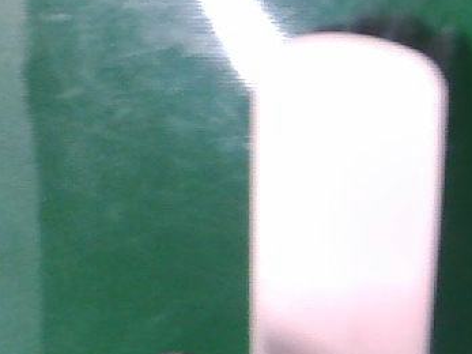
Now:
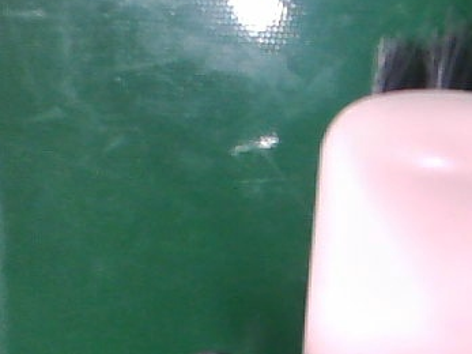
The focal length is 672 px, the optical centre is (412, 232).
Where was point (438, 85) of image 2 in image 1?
hidden
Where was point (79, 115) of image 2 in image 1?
[94, 91]
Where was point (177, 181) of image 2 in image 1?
[168, 140]
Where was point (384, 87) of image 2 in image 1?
hidden
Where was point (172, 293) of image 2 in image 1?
[167, 229]
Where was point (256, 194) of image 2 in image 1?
[228, 147]
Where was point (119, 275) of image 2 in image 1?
[126, 217]
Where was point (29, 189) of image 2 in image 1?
[57, 151]
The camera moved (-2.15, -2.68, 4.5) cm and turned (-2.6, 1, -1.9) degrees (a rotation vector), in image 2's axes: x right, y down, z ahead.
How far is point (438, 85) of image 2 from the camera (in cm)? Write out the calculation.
In image 1: hidden, so can't triangulate
Estimated depth ≈ 12.9 cm
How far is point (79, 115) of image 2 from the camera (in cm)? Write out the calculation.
In image 1: (94, 91)
Lens distortion: small
Without the rotation = (94, 91) rotated by (2.6, -1, 1.9) degrees = (81, 47)
Shift in y = 47 - 115 = -68 px
Pixels from centre = 47 - 232 = -185 px
Depth = (focal length · move down - pixels from centre · move ahead) / shift = (672 · (-2.68) - (-185) · 4.5) / (-68) = (-1800.96 - (-832.5)) / (-68) = -968.46 / (-68) = 14.2 cm
